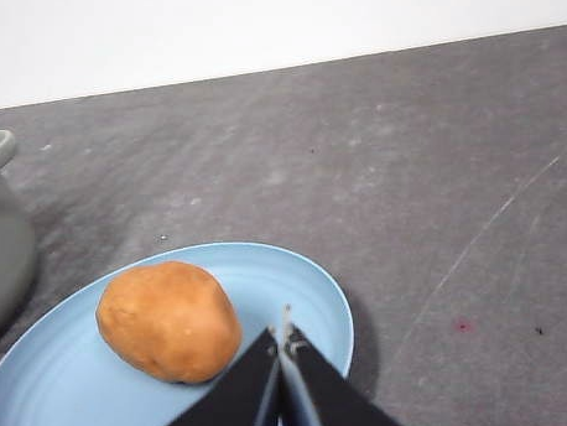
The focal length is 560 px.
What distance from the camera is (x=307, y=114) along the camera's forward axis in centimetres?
61.5

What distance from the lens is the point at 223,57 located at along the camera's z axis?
2.673 feet

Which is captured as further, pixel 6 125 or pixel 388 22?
pixel 6 125

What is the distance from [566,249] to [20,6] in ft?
2.693

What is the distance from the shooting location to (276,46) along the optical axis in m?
0.789

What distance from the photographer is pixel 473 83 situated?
584mm

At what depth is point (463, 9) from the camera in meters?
0.707

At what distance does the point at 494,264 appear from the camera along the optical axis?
0.334m

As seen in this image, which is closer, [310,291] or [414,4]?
[310,291]

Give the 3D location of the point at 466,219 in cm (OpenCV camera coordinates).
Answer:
(12.4, 0.5, 38.0)

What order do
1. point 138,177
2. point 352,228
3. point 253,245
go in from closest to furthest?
point 253,245 → point 352,228 → point 138,177

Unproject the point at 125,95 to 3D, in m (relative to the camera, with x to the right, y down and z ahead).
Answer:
(-0.236, -0.175, 0.843)

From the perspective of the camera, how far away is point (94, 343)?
1.121ft

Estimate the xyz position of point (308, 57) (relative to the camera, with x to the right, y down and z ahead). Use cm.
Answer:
(3.5, -21.7, 78.7)

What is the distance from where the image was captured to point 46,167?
2.125 ft

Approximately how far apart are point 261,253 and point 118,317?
4.20 inches

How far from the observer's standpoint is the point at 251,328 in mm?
324

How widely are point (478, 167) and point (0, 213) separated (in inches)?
13.54

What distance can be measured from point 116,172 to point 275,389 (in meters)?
0.518

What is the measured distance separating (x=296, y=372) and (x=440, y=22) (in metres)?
0.708

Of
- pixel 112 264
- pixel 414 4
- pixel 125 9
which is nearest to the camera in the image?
pixel 112 264

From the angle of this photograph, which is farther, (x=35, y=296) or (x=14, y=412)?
(x=35, y=296)

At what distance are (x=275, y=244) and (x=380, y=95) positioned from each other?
0.280m
